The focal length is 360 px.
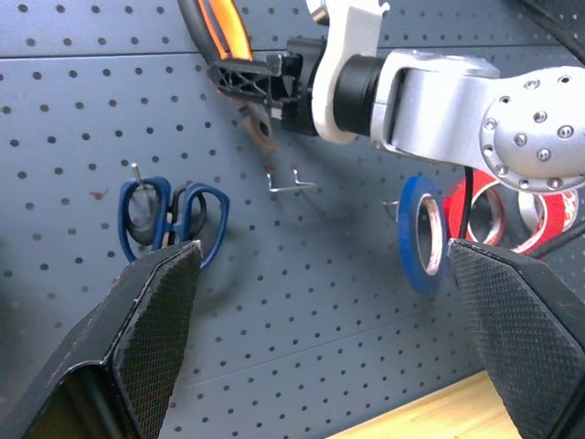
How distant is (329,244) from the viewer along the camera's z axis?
378 mm

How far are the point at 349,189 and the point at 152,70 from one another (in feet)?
0.71

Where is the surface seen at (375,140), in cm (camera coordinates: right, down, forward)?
(5.1, -5.0, 21.9)

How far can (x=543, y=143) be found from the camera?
16.8 centimetres

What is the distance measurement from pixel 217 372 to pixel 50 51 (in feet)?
1.03

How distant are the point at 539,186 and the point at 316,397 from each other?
311 mm

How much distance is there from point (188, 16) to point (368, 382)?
0.41 metres

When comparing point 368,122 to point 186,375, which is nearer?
point 368,122

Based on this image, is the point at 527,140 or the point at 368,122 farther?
the point at 368,122

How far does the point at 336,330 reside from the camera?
0.39 metres

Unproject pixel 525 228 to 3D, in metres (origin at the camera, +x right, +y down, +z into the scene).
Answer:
(0.289, 0.006, 0.442)

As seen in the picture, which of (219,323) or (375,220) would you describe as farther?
(375,220)

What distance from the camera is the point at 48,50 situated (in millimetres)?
282

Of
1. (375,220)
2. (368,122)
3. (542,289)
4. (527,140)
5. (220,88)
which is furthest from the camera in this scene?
(375,220)

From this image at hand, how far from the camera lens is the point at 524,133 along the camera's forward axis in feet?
0.56

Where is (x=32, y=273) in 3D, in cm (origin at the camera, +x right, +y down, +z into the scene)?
(-21.0, 4.1, 29.1)

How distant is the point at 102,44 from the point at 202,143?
0.11 metres

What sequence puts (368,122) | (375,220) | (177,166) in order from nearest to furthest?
(368,122), (177,166), (375,220)

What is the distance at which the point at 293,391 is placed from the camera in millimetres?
381

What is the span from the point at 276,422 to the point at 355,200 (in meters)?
0.25

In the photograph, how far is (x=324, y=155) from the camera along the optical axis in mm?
365

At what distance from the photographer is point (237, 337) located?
355 mm

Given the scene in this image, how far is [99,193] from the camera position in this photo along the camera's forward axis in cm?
30.1
